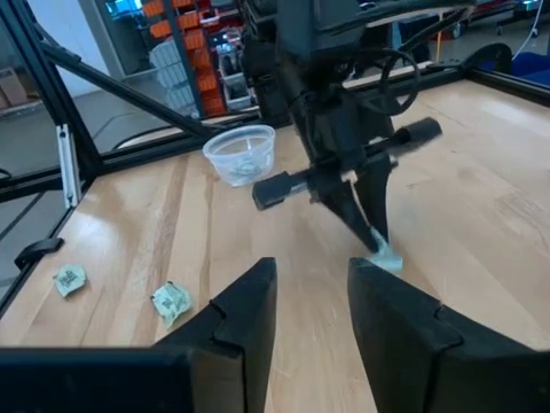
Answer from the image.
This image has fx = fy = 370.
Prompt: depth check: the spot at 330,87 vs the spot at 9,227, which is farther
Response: The spot at 9,227 is the farther one.

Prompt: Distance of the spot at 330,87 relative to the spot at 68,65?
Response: It comes to 497 mm.

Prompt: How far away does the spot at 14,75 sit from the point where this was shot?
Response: I'd estimate 4744 mm.

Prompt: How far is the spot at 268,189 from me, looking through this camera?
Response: The camera is 319 mm from the spot at 268,189.

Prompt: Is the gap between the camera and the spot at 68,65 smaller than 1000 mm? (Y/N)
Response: Y

